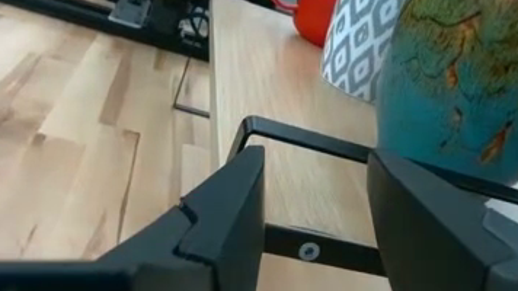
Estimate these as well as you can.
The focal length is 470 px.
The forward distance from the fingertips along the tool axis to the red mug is 347 millimeters.
